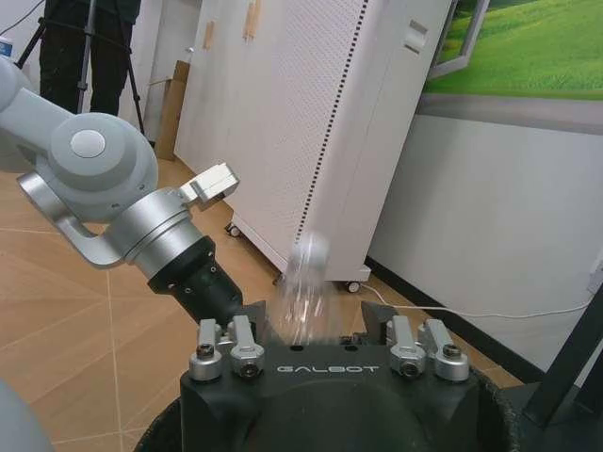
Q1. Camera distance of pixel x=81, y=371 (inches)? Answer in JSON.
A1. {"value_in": 25.6}

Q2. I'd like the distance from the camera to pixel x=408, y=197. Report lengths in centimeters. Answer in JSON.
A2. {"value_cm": 147.0}

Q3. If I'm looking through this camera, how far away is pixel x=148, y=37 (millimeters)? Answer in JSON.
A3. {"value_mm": 3131}

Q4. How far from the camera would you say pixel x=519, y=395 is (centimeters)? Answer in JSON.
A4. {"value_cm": 79.1}

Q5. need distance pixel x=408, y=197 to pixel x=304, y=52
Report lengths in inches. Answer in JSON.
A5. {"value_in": 26.5}

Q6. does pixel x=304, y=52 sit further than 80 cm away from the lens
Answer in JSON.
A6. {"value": true}

